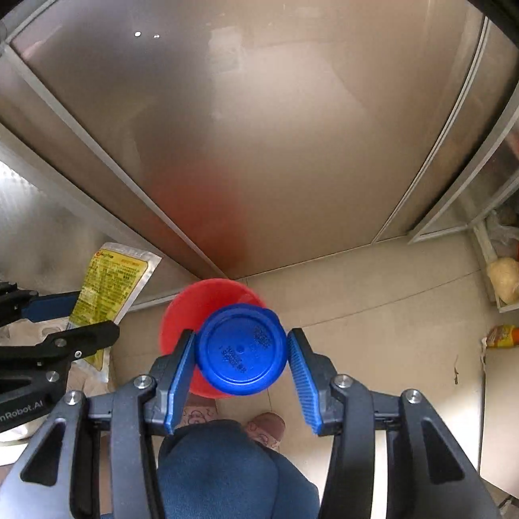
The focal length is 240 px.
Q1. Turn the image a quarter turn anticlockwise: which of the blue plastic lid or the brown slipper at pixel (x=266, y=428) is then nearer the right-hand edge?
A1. The brown slipper.

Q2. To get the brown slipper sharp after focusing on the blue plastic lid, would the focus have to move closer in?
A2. No.

